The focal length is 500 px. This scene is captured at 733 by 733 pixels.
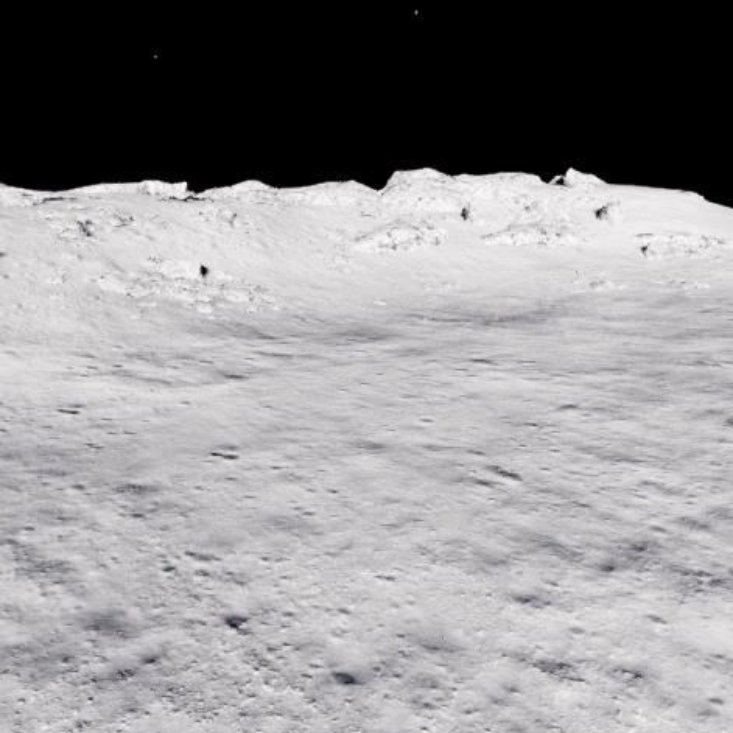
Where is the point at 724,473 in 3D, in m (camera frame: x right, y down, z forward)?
(10.93, 3.23, 15.00)

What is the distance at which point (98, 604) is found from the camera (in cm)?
950

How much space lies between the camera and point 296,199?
59.6 meters

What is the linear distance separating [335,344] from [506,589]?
1726 centimetres

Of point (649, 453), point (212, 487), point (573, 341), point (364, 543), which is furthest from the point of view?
point (573, 341)

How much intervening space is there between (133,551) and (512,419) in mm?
12452

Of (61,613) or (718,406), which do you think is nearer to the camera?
(61,613)

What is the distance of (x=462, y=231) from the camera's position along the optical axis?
183 feet

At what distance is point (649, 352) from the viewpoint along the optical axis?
25410 mm

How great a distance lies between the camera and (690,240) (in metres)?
54.1

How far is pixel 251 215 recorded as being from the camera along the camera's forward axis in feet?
159

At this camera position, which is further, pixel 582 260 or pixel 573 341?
pixel 582 260

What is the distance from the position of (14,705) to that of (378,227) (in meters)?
48.9

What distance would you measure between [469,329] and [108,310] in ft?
67.3

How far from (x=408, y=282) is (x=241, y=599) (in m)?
35.0

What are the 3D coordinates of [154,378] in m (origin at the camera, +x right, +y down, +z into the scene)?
(-8.44, 0.42, 20.41)

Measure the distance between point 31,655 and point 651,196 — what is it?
79579 millimetres

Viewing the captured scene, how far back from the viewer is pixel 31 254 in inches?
1209

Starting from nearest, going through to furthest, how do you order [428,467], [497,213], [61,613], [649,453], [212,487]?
[61,613]
[212,487]
[428,467]
[649,453]
[497,213]

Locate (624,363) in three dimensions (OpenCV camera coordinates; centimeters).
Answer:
(1258, -21, 2374)

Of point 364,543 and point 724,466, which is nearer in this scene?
point 364,543

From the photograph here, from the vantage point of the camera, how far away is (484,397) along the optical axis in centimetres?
1960

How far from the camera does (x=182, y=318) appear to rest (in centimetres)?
2817
